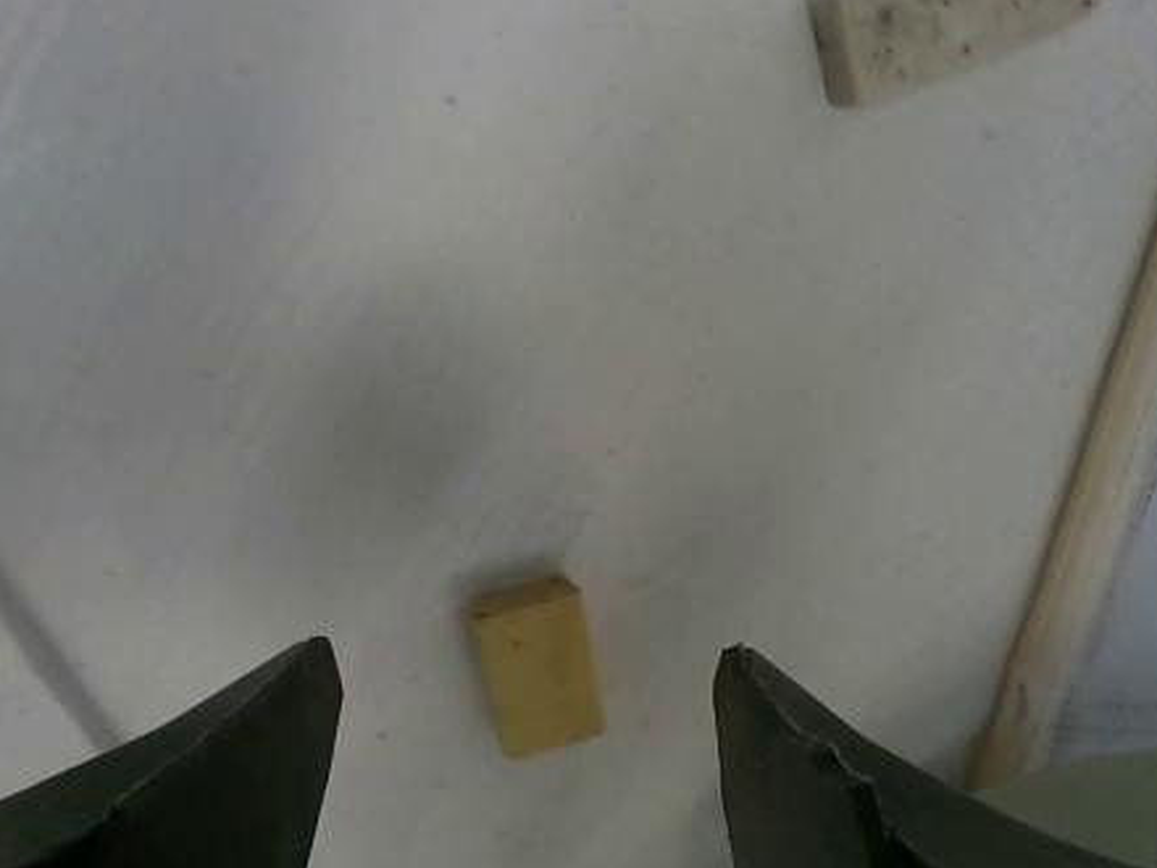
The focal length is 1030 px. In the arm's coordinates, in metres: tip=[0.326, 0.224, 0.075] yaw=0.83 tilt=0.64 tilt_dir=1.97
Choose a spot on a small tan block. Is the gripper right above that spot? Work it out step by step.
Small tan block: at (535, 664)
Going straight down, the gripper lands at: (444, 544)
Offset right in the picture ≈ 0.015 m
Offset up in the picture ≈ -0.023 m
Picture right, in the arm's axes = (cos(yaw), sin(yaw)) = (cos(0.83), sin(0.83)) = (0.675, 0.738)
Picture up, in the arm's axes = (-sin(yaw), cos(yaw)) = (-0.738, 0.675)
Move = offset right × picture right + offset up × picture up = 0.015 × (0.675, 0.738) + (-0.023) × (-0.738, 0.675) = (0.027, -0.004) m
Target = tip + move = (0.326, 0.224) + (0.027, -0.004) = (0.353, 0.220) m
Length of the move = √(0.027² + (-0.004)²) = 0.027 m
Lined up (within 0.02 m)? 0.027 ≥ 0.02, so no
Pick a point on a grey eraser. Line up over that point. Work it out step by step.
Grey eraser: at (961, 3)
Going straight down, the gripper lands at: (444, 544)
Offset right in the picture ≈ 0.095 m
Offset up in the picture ≈ 0.101 m
Picture right, in the arm's axes = (cos(yaw), sin(yaw)) = (cos(0.83), sin(0.83)) = (0.675, 0.738)
Picture up, in the arm's axes = (-sin(yaw), cos(yaw)) = (-0.738, 0.675)
Move = offset right × picture right + offset up × picture up = 0.095 × (0.675, 0.738) + 0.101 × (-0.738, 0.675) = (-0.010, 0.138) m
Target = tip + move = (0.326, 0.224) + (-0.010, 0.138) = (0.316, 0.362) m
Length of the move = √((-0.010)² + 0.138²) = 0.138 m
Lined up to begin with (within 0.02 m)? 0.138 ≥ 0.02, so no
